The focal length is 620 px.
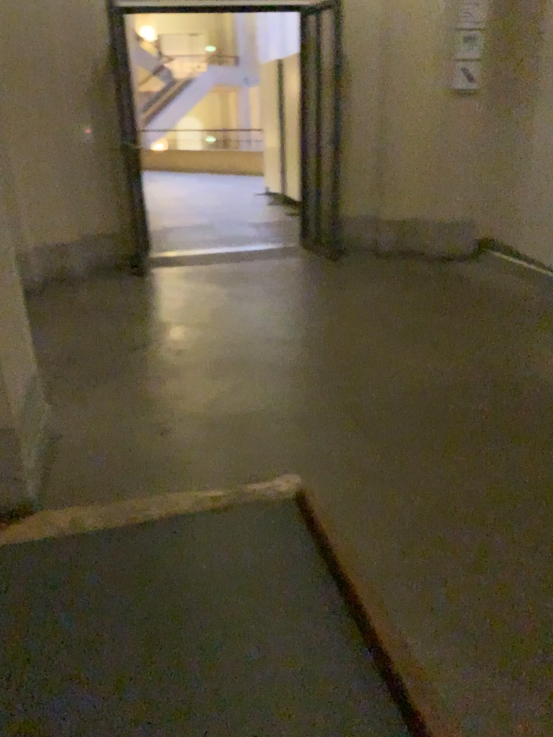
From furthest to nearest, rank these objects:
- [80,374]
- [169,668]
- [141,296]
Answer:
[141,296], [80,374], [169,668]

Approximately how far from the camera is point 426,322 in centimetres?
399

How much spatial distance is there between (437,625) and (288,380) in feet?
5.59

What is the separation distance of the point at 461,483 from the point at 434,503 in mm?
175

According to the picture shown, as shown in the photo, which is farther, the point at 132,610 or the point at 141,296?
the point at 141,296

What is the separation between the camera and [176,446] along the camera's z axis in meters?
2.61

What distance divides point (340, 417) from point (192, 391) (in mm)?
772

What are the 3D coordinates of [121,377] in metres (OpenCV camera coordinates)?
(-0.82, 0.09, 3.27)

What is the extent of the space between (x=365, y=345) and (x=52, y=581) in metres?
2.30

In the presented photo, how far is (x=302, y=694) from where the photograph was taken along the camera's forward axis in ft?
4.48

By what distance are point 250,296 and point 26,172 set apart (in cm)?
201

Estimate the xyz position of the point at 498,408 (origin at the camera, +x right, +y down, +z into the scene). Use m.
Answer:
(1.02, 0.22, 2.84)

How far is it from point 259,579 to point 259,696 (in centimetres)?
42

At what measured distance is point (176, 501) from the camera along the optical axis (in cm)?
218

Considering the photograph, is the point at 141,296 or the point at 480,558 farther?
the point at 141,296

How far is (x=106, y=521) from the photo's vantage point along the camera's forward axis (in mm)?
2082

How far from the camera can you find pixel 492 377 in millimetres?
3174

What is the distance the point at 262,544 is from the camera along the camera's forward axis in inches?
76.1

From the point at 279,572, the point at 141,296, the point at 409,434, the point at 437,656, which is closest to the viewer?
the point at 437,656

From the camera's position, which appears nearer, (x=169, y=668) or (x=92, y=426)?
(x=169, y=668)

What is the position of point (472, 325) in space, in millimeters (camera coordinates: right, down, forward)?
(1249, -223, 3920)

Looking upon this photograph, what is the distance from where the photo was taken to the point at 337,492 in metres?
2.26

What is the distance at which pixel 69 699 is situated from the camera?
1381 millimetres
